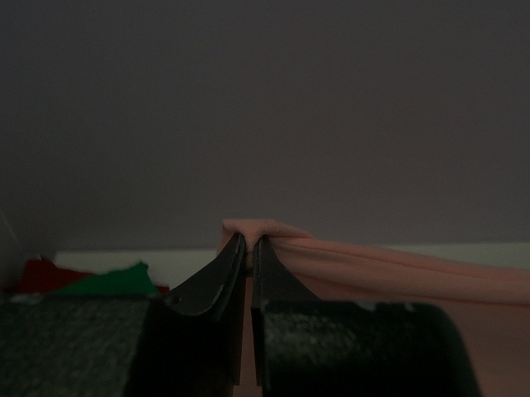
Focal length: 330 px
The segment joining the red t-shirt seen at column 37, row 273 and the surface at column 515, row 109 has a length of 0.796 meters.
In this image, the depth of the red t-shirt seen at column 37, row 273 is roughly 0.524 meters.
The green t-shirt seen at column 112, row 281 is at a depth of 0.484 meters.
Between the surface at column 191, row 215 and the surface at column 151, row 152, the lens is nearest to the surface at column 151, row 152.
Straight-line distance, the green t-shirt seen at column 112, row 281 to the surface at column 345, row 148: 0.405 meters.
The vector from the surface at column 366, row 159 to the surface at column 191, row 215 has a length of 0.302 meters.
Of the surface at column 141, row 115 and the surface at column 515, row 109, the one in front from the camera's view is the surface at column 141, row 115.
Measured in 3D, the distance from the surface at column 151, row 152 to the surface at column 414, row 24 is 0.370 meters.
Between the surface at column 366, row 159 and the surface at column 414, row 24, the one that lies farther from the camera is the surface at column 366, row 159.
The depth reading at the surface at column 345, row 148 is 0.493 meters.
